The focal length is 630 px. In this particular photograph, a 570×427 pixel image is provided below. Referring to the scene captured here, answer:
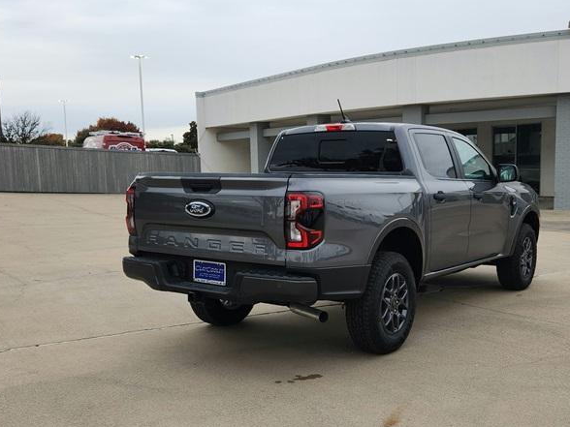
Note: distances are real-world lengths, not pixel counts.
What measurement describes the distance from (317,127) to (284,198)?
1913 millimetres

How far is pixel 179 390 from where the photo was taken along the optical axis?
14.2 ft

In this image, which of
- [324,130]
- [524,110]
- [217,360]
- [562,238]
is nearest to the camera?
[217,360]

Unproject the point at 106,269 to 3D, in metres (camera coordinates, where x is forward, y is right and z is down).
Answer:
(9.25, -2.60, 0.82)

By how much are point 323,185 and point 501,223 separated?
3.28 meters

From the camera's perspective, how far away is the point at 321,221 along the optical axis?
431cm

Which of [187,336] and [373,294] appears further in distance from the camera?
[187,336]

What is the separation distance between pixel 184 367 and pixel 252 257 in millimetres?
1086

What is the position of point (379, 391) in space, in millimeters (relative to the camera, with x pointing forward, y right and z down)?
(4204, 636, 1199)

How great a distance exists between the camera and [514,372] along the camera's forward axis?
452cm

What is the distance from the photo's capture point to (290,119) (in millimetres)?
32196

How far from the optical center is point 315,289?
4246 mm

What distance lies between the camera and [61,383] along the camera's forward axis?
450 cm

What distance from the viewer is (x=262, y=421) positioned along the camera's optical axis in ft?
12.3

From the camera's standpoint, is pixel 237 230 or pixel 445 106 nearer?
pixel 237 230

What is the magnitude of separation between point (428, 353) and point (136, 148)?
98.7 ft

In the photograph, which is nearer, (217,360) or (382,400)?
(382,400)

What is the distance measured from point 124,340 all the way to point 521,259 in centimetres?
456

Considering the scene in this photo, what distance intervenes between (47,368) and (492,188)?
472cm

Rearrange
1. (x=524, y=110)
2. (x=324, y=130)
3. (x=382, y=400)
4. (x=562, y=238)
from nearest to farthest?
(x=382, y=400) → (x=324, y=130) → (x=562, y=238) → (x=524, y=110)

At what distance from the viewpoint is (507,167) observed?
6851 mm

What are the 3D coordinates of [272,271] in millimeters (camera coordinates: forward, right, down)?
(4404, -83, 407)

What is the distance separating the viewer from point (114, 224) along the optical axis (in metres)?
16.1
